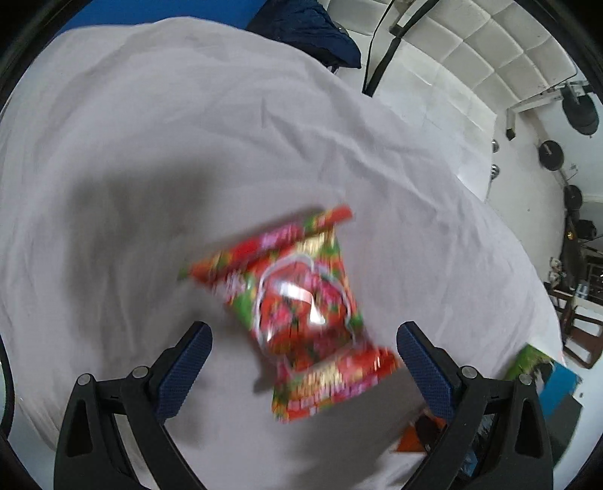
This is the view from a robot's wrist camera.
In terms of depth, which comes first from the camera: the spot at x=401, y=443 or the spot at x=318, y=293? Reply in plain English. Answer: That's the spot at x=318, y=293.
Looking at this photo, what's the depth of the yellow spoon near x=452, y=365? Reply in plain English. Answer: This image doesn't seem to have a yellow spoon in it.
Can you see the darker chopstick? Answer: no
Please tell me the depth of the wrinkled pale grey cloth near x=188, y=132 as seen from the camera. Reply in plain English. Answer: The depth is 104 millimeters.
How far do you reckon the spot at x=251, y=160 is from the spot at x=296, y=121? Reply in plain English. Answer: approx 34 millimeters
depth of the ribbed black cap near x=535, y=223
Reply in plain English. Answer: The camera can't see the ribbed black cap from here.
